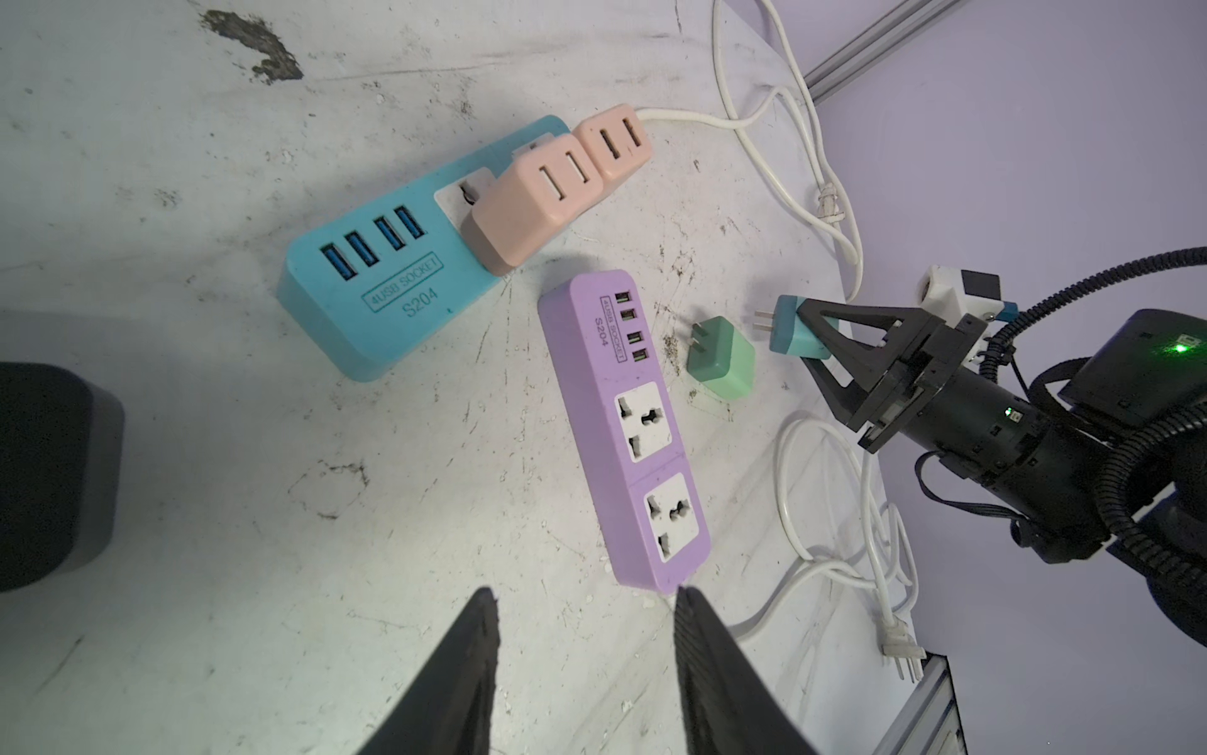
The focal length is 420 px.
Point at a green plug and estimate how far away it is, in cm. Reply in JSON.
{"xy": [721, 359], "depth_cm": 29.1}
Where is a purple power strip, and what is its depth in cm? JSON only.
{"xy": [627, 425], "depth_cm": 21.8}
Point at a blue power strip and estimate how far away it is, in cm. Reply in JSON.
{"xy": [385, 280], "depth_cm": 15.6}
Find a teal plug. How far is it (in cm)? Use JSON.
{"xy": [786, 321], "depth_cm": 34.1}
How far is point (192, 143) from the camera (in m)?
0.15
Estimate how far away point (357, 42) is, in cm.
19.9
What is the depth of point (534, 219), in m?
0.15
